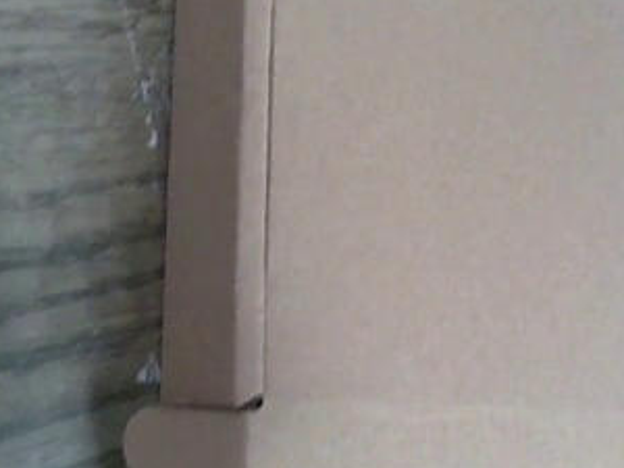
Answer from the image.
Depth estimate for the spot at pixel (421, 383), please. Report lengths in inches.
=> 6.2 inches from the camera.
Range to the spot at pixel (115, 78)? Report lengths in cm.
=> Its depth is about 16.7 centimeters.
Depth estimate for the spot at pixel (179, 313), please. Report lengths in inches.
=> About 6.1 inches from the camera.
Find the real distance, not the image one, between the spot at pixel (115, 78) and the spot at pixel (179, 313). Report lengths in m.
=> ~0.050 meters
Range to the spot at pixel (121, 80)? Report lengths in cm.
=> 16.8 centimeters, roughly.
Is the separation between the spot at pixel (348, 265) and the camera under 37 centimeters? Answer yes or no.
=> Yes.
